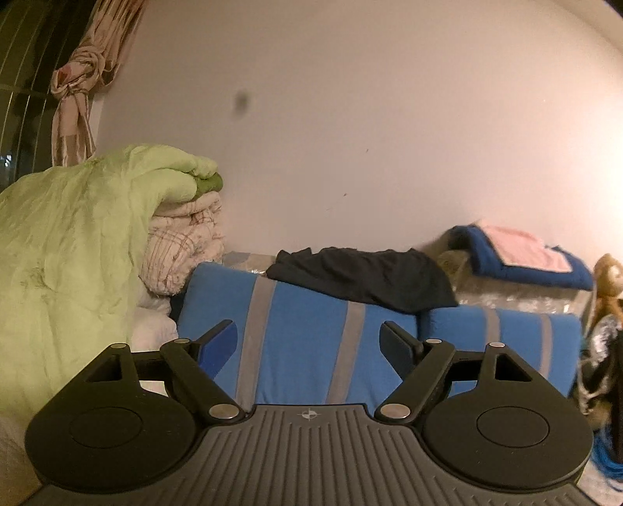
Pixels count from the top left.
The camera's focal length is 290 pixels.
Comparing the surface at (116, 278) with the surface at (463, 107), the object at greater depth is the surface at (463, 107).
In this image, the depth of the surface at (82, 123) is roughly 69.8 centimeters.
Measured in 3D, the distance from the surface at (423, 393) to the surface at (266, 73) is 102.6 centimeters.
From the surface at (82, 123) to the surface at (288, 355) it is 102.5 centimeters.
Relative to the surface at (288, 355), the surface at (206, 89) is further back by 28.0 centimeters.
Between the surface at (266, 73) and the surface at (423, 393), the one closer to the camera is the surface at (423, 393).
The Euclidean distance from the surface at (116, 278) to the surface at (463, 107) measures 105.1 centimeters.
